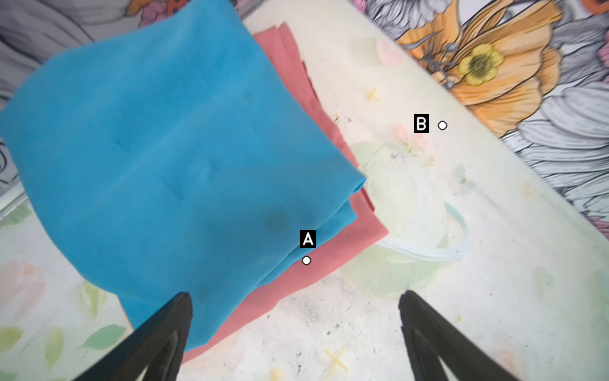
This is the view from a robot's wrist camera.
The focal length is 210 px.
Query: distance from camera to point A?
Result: 7.1 in
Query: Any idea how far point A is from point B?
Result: 13.0 in
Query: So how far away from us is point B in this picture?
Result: 14.0 in
